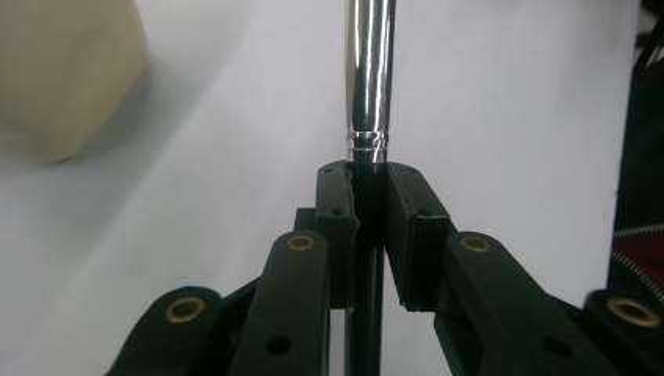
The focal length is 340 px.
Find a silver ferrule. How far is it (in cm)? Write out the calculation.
Location: (370, 27)
Endpoints: (346, 81), (390, 81)
Size in pixels = 390 - 346 = 44 px
Real size: about 1.1 cm
Distance = focal length * real size / size in pixels = 340 * 1.1 / 44 = 8.5 cm
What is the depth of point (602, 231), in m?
0.227
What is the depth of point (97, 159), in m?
0.161
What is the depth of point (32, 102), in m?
0.112
